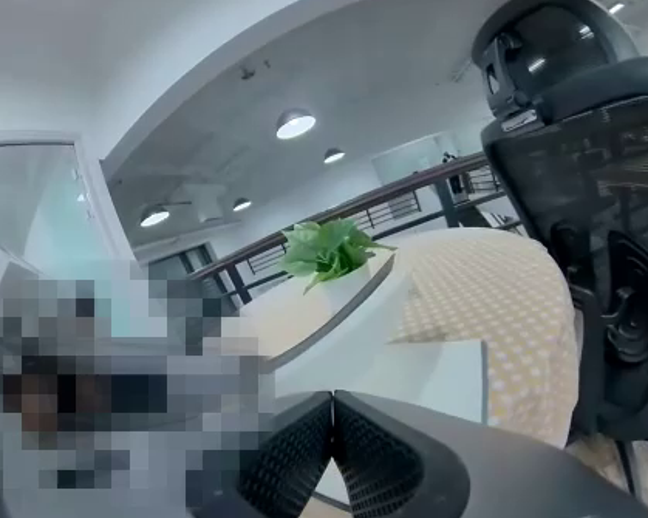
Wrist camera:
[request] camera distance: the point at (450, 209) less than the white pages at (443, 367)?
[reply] No
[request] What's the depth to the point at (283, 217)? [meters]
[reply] Estimated at 5.809 m.
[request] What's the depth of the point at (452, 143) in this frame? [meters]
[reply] Its depth is about 5.202 m.
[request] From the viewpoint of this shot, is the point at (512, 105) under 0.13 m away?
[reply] No
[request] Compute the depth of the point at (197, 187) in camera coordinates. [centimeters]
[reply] That's 450.4 cm.
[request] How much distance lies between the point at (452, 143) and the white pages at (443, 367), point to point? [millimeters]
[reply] They're about 6645 mm apart.
